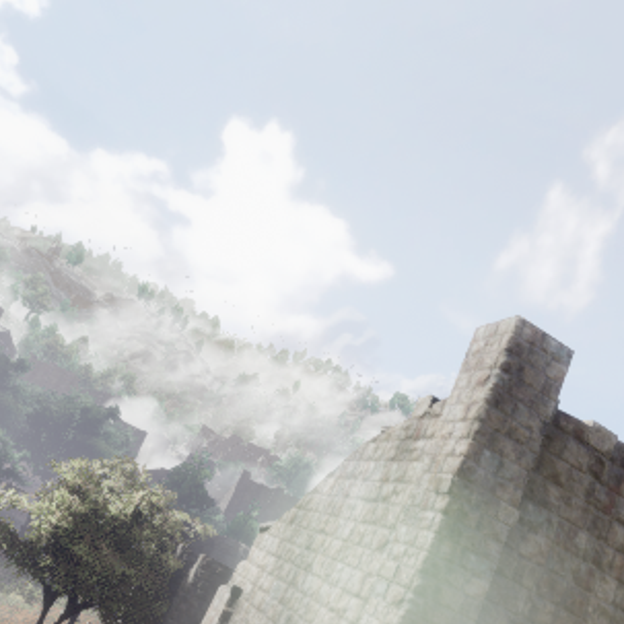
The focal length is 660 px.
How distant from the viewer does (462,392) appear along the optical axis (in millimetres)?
11720

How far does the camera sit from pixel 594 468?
38.4ft

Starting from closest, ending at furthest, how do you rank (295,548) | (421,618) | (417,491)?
(421,618)
(417,491)
(295,548)

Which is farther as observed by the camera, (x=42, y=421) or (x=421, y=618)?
(x=42, y=421)

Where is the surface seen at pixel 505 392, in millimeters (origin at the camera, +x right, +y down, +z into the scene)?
(3289, 1416, 10995)

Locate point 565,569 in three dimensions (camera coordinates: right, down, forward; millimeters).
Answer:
(4548, 4620, 11075)

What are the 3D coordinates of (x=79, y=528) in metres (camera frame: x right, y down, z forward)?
(-7.99, 7.53, 21.89)

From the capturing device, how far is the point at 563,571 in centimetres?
1105

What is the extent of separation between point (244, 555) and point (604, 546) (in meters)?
29.2

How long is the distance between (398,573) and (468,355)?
4.25 metres

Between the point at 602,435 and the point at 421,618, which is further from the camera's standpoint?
the point at 602,435

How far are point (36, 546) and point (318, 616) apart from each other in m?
14.5

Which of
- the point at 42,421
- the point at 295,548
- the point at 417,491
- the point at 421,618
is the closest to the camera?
the point at 421,618

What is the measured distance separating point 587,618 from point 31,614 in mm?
28300

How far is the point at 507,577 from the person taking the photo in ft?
35.1

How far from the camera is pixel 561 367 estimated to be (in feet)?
37.6

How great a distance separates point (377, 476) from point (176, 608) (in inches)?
491

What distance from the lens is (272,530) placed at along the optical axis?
18.3 metres

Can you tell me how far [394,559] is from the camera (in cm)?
1074

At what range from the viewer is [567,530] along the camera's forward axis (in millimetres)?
11256

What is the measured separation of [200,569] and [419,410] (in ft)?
43.0

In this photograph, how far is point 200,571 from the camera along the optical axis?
22.6 meters
